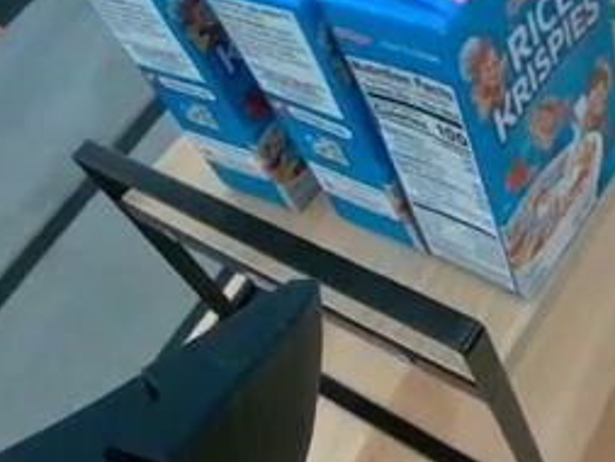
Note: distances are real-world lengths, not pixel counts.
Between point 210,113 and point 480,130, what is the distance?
12.0cm

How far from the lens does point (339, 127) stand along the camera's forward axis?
0.24 meters

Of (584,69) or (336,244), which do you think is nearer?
(584,69)

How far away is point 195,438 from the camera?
6.7cm

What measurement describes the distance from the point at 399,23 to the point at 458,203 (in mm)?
70

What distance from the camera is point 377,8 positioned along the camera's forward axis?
0.619 feet

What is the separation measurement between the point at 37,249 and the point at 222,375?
6.480 feet

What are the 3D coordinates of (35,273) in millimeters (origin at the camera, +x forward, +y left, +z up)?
(1909, 611, -93)

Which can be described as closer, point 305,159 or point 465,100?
point 465,100

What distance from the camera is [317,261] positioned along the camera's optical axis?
26.3 cm

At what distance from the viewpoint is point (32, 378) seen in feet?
5.62

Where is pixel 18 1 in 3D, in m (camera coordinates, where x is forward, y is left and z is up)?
(2.810, 0.981, 0.793)

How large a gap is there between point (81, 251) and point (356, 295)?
172.7 cm

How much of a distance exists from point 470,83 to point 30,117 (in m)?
2.30

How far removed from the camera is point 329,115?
9.44 inches

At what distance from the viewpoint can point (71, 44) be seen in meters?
2.50

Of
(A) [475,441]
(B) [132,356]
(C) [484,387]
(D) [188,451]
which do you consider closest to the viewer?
(D) [188,451]

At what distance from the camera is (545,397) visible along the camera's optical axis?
393mm

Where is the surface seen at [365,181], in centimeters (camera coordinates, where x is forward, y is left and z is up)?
(26.4, -2.0, 1.7)

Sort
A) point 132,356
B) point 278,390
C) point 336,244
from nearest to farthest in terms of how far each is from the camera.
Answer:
1. point 278,390
2. point 336,244
3. point 132,356

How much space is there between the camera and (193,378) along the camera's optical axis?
0.08 meters

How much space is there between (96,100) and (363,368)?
1958 mm
